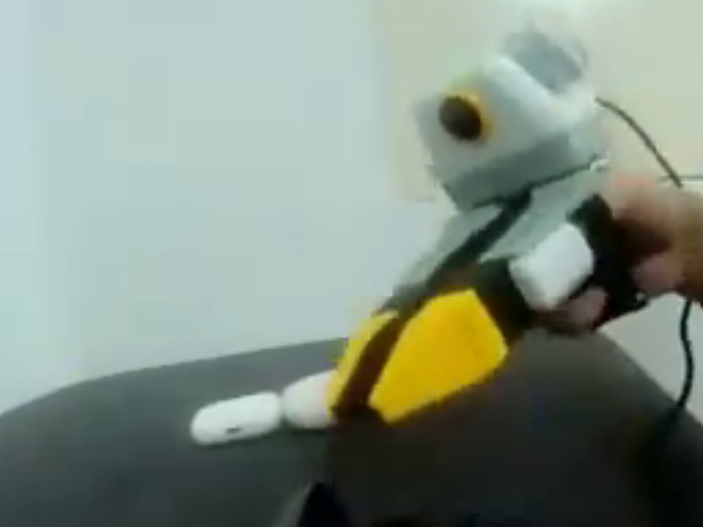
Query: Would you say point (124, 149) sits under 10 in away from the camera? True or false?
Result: false
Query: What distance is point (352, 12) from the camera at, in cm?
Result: about 67.5 cm
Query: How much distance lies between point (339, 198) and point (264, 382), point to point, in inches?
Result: about 10.6 in
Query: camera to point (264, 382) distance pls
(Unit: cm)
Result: about 50.6 cm
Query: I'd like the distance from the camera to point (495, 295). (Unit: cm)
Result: about 19.2 cm
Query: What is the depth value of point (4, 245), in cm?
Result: about 69.5 cm
